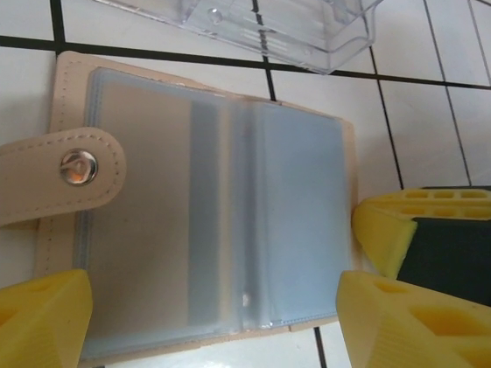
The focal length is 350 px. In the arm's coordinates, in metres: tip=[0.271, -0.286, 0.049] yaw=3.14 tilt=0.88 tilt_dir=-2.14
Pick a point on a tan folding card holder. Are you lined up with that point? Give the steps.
Tan folding card holder: at (199, 199)
Where the gripper would land if lowered straight down: (159, 276)
Error right in the picture ≈ 0.017 m
Error up in the picture ≈ 0.028 m
Picture right, in the arm's axes = (cos(yaw), sin(yaw)) = (cos(3.14), sin(3.14)) = (-1.000, 0.002)
Picture up, in the arm's axes = (-sin(yaw), cos(yaw)) = (-0.002, -1.000)
Move = error right × picture right + error up × picture up = 0.017 × (-1.000, 0.002) + 0.028 × (-0.002, -1.000) = (-0.017, -0.028) m
Target = tip + move = (0.271, -0.286) + (-0.017, -0.028) = (0.254, -0.314) m
Distance to move = √((-0.017)² + (-0.028)²) = 0.033 m
Lined up (within 0.02 m)? 0.033 ≥ 0.02, so no
